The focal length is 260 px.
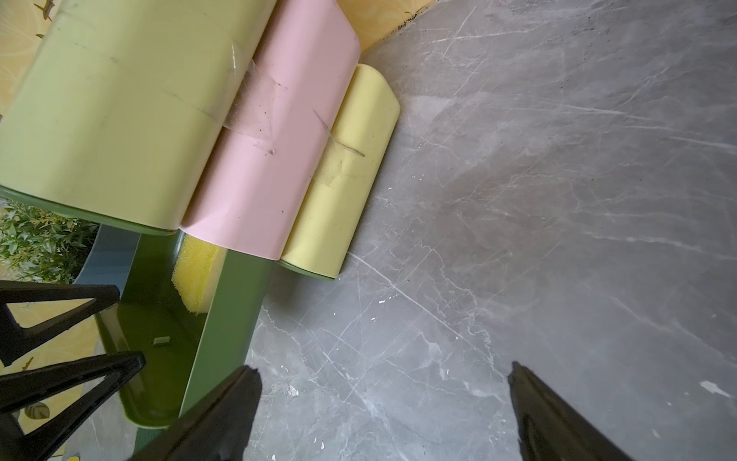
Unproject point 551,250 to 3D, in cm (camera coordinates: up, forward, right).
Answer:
(-1.3, 19.3, 12.9)

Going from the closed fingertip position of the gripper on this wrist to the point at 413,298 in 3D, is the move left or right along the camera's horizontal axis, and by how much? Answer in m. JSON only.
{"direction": "right", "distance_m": 0.033}

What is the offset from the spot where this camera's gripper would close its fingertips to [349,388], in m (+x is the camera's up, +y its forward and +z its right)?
(-0.084, 0.144, -0.026)

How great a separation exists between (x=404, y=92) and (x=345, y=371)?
30.2 centimetres

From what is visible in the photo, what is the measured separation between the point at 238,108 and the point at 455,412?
252mm

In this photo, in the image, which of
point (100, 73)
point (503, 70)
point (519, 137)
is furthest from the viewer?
point (503, 70)

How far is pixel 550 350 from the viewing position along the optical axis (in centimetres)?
17.5

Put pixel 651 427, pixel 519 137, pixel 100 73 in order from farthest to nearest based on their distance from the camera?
1. pixel 519 137
2. pixel 651 427
3. pixel 100 73

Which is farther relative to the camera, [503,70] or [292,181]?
[503,70]

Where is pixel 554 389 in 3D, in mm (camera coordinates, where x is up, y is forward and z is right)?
(-95, 168, 115)

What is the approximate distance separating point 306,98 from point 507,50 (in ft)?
0.689

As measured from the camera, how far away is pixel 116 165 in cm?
12.2

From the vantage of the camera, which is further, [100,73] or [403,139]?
[403,139]

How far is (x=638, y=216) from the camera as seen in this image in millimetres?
173

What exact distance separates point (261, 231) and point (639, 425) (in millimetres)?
256

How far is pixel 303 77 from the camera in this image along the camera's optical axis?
205 mm

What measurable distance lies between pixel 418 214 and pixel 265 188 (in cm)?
14.3

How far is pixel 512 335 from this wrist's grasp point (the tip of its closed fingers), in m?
0.137

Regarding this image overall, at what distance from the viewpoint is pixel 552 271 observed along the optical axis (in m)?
0.188

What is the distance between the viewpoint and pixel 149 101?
0.428ft

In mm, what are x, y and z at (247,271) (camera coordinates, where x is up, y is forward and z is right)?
(-27, 192, -96)

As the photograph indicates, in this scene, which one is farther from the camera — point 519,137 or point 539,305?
point 519,137

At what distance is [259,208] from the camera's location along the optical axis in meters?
0.184

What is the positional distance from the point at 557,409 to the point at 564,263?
0.146 metres

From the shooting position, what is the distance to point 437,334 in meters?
0.214

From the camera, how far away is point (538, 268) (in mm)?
193

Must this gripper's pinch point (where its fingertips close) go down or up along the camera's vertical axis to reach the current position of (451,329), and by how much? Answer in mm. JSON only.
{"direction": "down", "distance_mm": 23}
